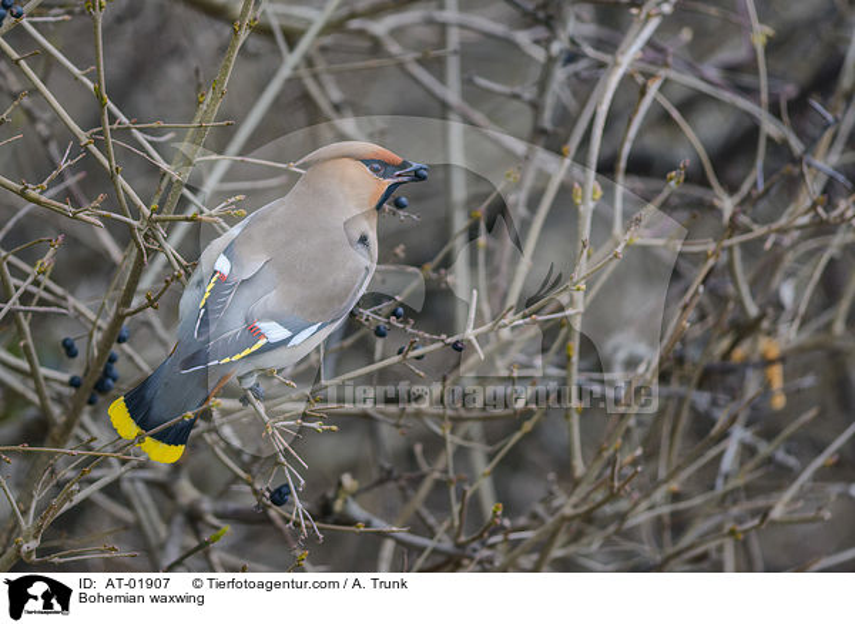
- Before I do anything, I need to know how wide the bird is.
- It measures about 6.3 centimetres.
